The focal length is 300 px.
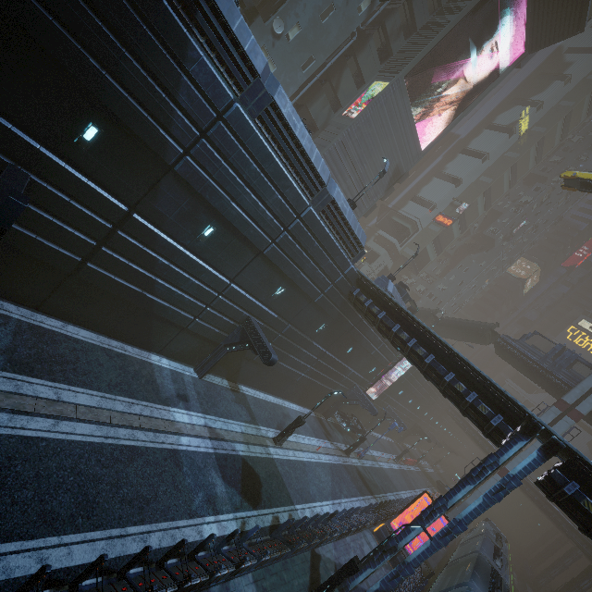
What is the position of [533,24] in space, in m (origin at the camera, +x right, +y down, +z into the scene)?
(23.47, -26.86, 29.28)

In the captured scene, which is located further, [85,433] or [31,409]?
[85,433]

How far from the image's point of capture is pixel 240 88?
1181 cm

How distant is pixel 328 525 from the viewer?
655 inches

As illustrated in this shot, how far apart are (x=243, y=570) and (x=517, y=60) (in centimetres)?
4748

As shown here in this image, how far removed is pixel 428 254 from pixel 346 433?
37.0 metres

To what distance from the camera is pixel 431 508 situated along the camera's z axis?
1350 cm

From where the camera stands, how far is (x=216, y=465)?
548 inches

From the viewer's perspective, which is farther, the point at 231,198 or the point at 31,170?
the point at 231,198

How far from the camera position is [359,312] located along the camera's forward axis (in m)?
22.5

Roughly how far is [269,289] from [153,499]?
11.3 m

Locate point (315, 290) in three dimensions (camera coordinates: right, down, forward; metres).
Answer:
(1.34, -0.34, 19.89)

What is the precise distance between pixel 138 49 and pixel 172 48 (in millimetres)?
1049

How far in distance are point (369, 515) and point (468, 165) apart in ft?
181

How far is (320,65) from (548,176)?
65.2 m

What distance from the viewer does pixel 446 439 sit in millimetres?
79500

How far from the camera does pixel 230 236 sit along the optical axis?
48.6 ft

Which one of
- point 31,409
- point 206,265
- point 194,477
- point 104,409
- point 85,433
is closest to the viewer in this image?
point 31,409

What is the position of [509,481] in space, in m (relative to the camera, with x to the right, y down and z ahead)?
(9.10, 7.92, 12.63)

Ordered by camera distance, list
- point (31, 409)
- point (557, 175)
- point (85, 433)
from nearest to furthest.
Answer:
point (31, 409)
point (85, 433)
point (557, 175)

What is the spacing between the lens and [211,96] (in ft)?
35.9

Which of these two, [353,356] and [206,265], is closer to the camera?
[206,265]

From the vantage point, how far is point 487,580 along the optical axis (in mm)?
18703
